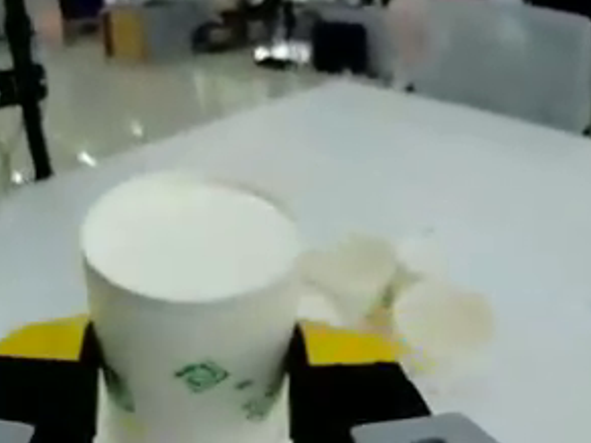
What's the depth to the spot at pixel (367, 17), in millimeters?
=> 3872 mm
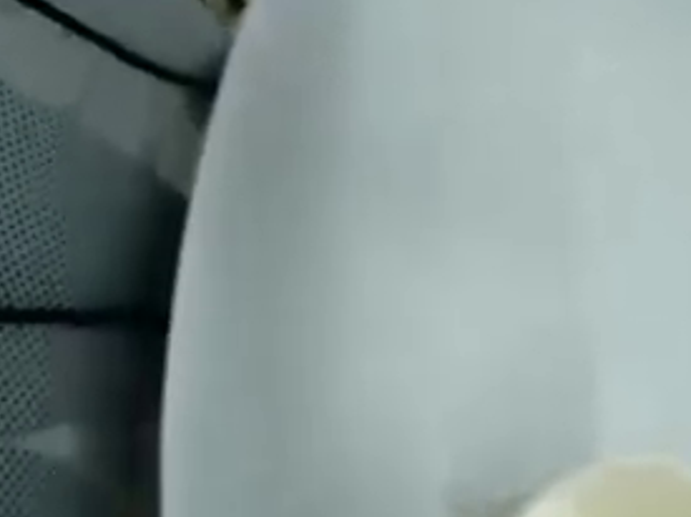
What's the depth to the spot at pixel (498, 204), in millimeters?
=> 213 mm
